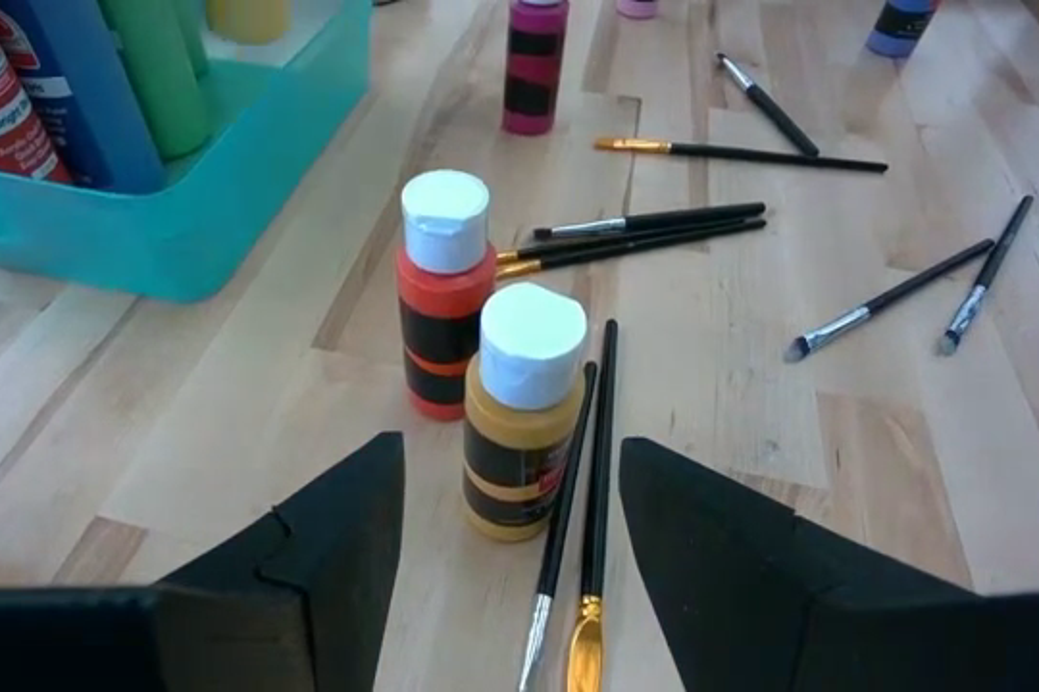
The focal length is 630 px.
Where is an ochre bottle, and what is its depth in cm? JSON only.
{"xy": [522, 381], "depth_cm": 16.2}
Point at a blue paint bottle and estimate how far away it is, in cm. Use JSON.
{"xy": [56, 39], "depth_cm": 27.8}
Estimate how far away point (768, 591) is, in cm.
6.4
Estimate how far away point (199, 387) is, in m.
0.264
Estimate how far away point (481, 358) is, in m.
0.171
